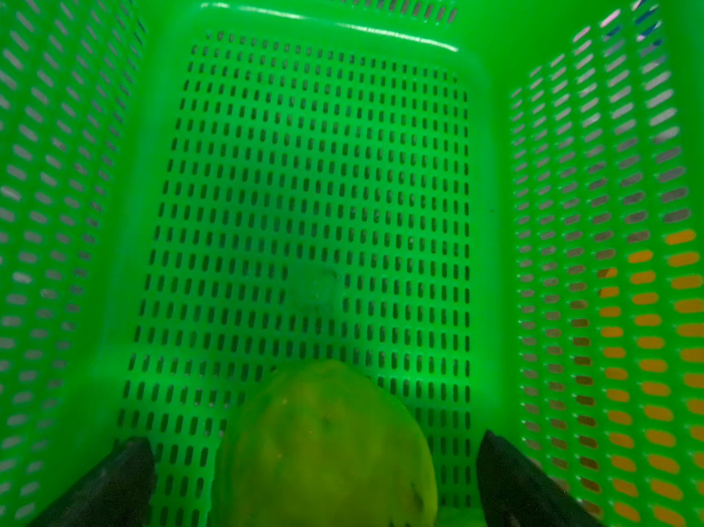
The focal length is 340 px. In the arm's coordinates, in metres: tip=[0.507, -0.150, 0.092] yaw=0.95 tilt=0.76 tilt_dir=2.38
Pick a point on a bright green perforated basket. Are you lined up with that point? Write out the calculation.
Bright green perforated basket: at (435, 168)
Spot straight below the gripper: (302, 416)
Offset right in the image ≈ 0.081 m
Offset up in the image ≈ 0.131 m
Image right, in the arm's axes = (cos(yaw), sin(yaw)) = (cos(0.95), sin(0.95)) = (0.582, 0.813)
Image up, in the arm's axes = (-sin(yaw), cos(yaw)) = (-0.813, 0.582)
Move = offset right × image right + offset up × image up = 0.081 × (0.582, 0.813) + 0.131 × (-0.813, 0.582) = (-0.059, 0.142) m
Goal = tip + move = (0.507, -0.150) + (-0.059, 0.142) = (0.448, -0.008) m
Length of the move = √((-0.059)² + 0.142²) = 0.154 m
Lined up (within 0.02 m)? 0.154 ≥ 0.02, so no
